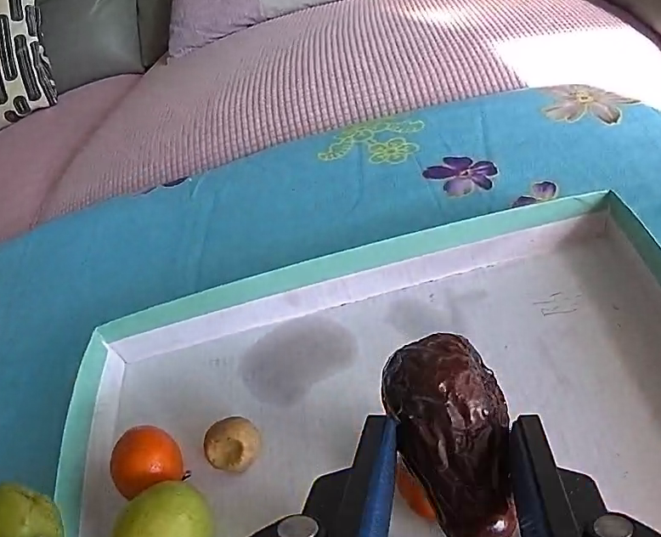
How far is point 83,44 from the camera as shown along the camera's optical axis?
89.3cm

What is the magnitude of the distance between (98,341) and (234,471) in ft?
0.380

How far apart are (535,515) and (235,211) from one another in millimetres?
318

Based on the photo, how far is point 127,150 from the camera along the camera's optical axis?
52.8cm

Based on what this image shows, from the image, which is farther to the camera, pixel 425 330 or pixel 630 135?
pixel 630 135

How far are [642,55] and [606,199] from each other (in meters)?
0.312

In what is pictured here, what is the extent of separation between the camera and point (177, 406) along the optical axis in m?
0.254

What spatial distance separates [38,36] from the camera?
831 mm

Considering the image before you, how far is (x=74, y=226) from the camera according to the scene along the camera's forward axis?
1.429 ft

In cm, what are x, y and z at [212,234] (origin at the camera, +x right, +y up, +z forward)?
(-8.3, 2.3, 35.7)

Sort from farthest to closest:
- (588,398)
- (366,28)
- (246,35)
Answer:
1. (246,35)
2. (366,28)
3. (588,398)

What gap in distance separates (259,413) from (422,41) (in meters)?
0.418

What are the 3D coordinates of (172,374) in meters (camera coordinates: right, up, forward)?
(-0.088, -0.055, 0.271)

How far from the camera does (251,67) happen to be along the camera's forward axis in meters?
0.573

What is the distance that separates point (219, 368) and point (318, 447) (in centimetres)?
7.5

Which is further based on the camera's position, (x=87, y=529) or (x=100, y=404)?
(x=100, y=404)

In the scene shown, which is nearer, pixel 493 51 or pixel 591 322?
pixel 591 322

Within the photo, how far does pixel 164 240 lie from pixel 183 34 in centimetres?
50.9

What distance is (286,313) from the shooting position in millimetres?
272

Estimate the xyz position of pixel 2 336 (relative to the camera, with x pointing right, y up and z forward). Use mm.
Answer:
(-270, -48, 359)

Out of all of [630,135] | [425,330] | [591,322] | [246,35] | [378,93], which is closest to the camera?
[591,322]

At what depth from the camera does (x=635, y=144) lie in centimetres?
30.3

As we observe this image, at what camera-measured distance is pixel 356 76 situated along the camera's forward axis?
483mm
